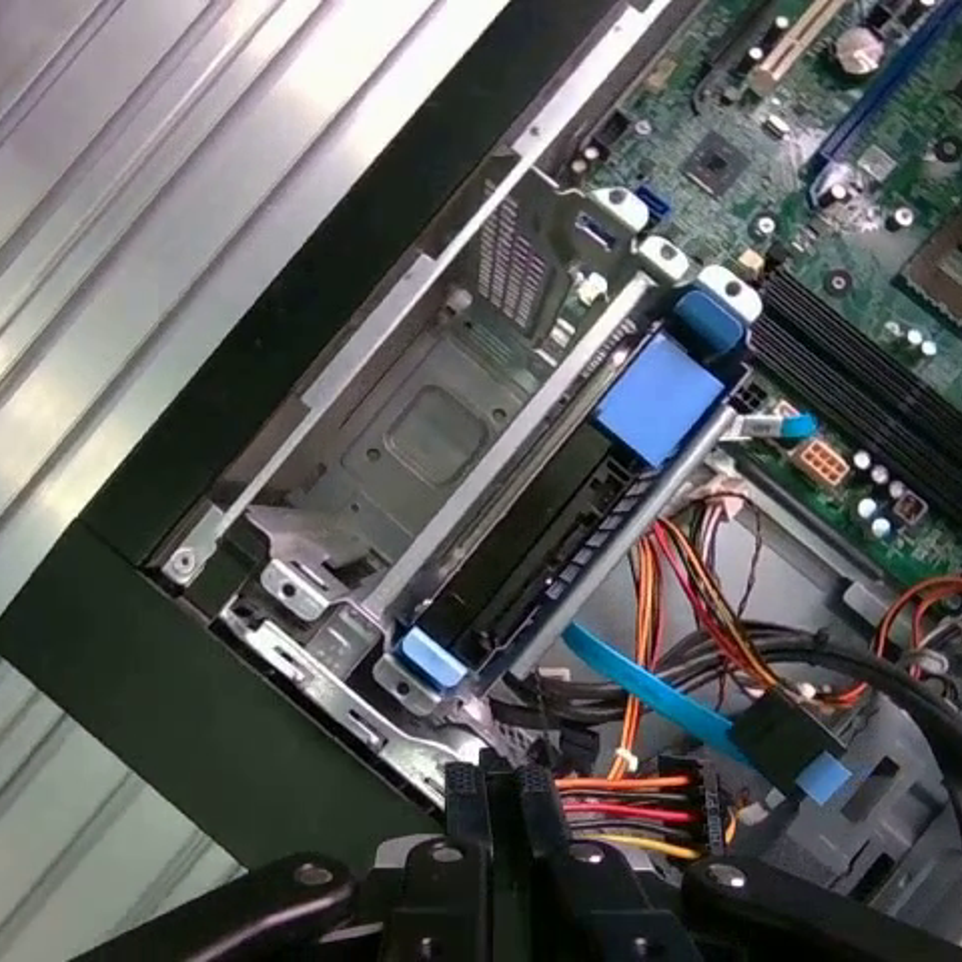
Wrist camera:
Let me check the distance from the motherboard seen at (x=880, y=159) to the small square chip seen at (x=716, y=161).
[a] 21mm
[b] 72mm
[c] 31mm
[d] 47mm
[b]
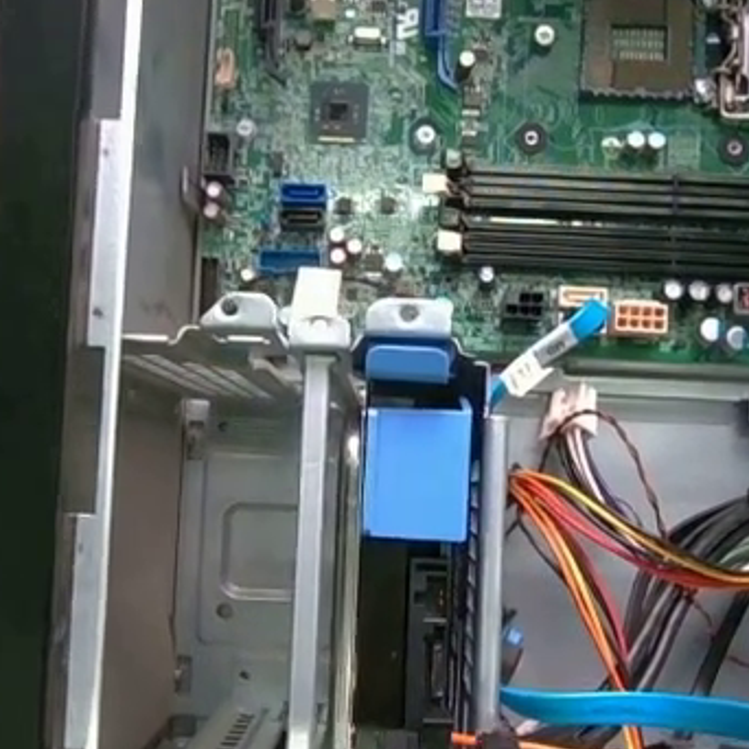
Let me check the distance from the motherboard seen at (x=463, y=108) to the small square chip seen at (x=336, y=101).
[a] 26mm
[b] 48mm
[b]
